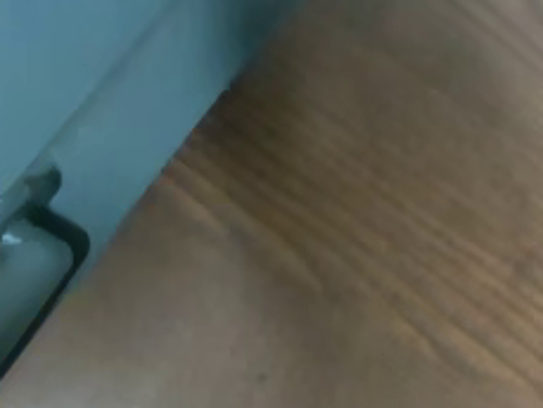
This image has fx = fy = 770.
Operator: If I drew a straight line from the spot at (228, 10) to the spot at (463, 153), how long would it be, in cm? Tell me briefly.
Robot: Around 27.6 cm, point to point.
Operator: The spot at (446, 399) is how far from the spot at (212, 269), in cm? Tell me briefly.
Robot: Around 14.5 cm, point to point.
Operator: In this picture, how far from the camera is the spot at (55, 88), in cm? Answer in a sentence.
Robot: I'd say 41.1 cm.
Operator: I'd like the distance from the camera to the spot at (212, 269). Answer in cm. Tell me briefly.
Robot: Close to 40.3 cm.
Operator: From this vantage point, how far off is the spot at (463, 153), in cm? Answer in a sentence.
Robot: It's about 44.6 cm away.
